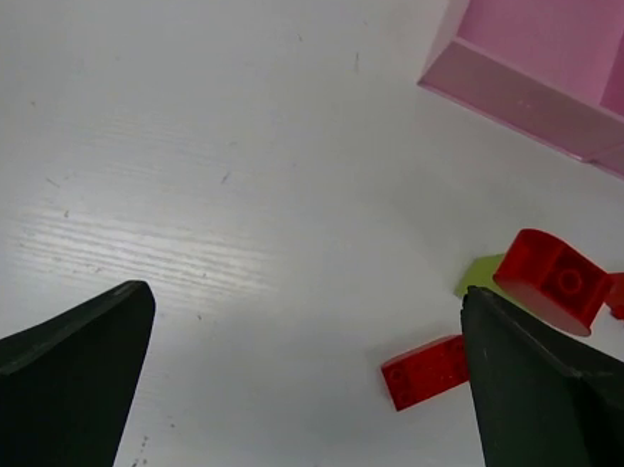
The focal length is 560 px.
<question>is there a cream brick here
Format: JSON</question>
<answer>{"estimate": false}</answer>
